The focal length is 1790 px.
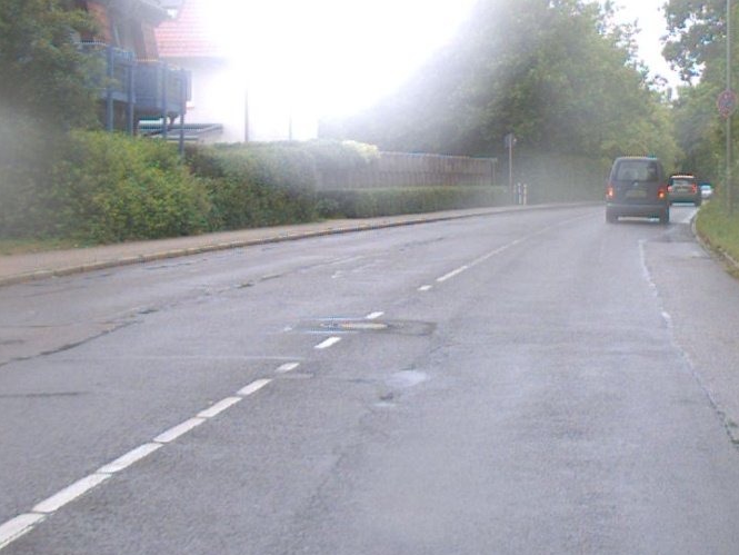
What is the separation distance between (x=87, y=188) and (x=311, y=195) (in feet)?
51.9

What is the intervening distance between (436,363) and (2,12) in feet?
69.8

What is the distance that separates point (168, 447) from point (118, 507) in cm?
162

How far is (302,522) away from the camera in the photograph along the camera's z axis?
8026 mm

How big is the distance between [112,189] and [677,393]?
81.7 ft

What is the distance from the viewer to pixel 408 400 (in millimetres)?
11936

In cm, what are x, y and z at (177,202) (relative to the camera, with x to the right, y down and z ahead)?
(-406, -153, 3923)

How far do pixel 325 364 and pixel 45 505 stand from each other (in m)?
5.84

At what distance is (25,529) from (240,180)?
37.5m

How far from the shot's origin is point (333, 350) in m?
14.9

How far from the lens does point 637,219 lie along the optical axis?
5020 cm

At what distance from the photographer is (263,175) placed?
46.9 m

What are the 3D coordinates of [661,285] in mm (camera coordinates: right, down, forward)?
(3840, 114, 23442)

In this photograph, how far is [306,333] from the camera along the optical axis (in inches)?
644

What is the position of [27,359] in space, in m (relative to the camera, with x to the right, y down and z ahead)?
(-2.74, 0.62, 15.16)

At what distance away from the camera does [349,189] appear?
55.6 m

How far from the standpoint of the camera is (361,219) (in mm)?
55622

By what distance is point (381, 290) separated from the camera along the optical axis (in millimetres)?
21844
